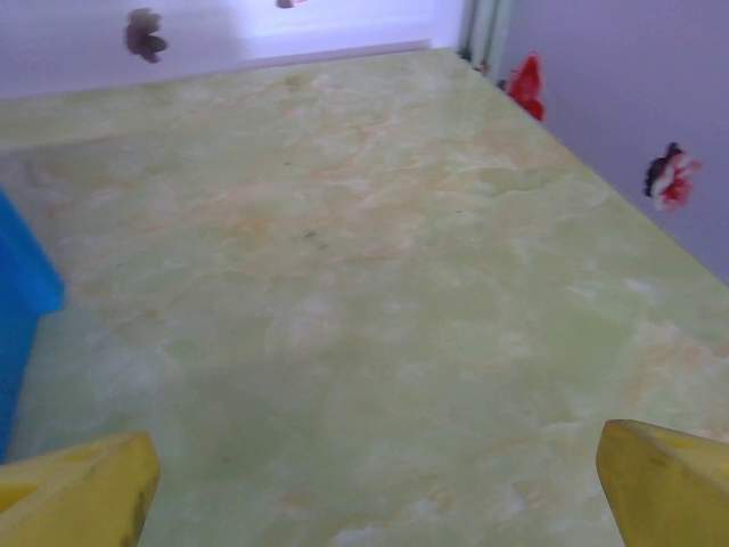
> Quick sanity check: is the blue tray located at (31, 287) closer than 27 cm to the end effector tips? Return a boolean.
true
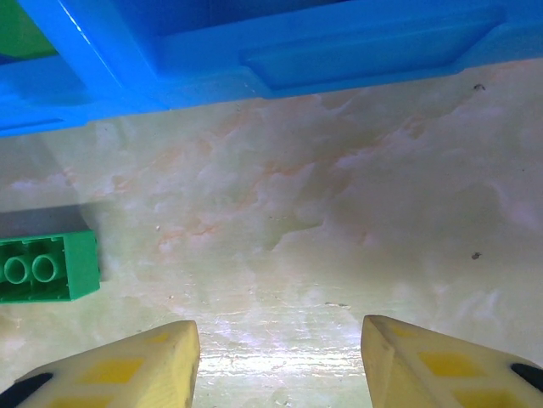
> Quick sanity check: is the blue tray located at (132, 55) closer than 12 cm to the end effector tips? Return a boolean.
true
